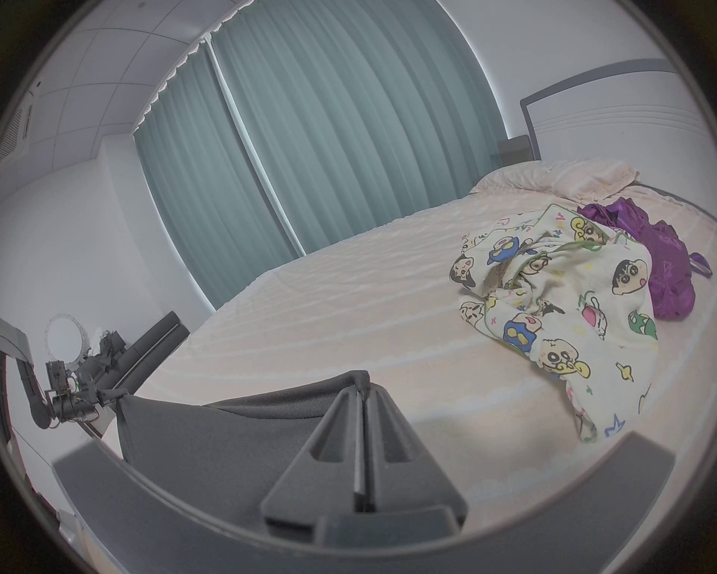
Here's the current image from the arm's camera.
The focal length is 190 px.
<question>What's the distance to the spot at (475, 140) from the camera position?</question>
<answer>About 105.3 centimeters from the camera.</answer>
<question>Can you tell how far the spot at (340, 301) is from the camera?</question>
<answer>I'd say 44.3 centimeters.</answer>
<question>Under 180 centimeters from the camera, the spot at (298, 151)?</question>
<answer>yep</answer>
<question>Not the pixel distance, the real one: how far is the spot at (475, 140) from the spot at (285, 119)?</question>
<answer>Around 139.9 centimeters, point to point.</answer>
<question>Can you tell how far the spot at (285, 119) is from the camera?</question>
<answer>110.7 centimeters.</answer>
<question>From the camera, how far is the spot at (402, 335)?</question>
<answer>About 26.7 centimeters from the camera.</answer>
